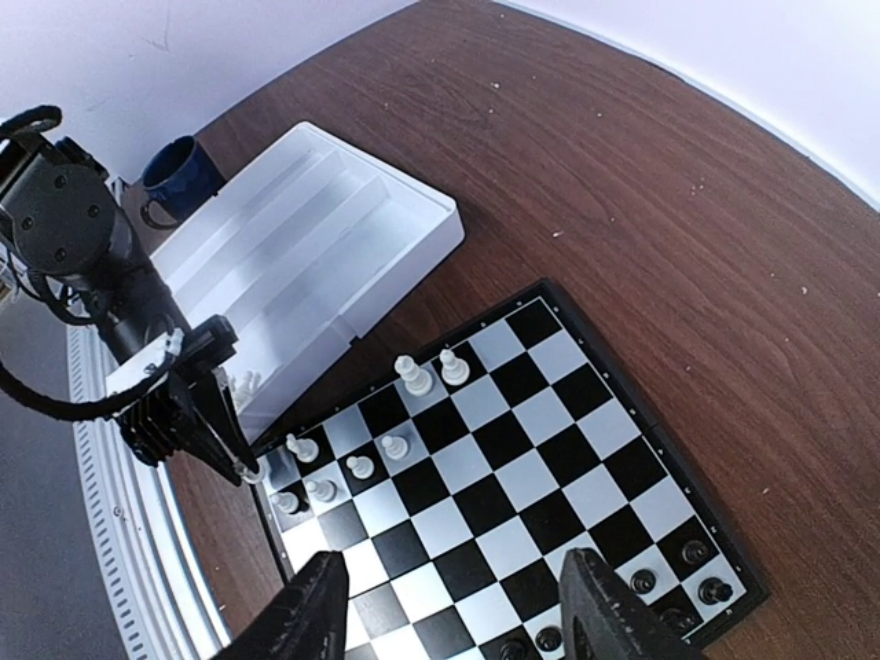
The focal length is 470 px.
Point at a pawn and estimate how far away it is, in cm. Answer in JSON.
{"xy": [457, 371], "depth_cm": 32.4}
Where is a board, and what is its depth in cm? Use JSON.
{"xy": [542, 459], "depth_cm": 28.9}
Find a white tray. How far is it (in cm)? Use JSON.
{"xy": [322, 234], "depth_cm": 42.6}
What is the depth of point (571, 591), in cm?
9.1
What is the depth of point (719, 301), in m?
0.326
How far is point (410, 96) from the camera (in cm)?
54.4
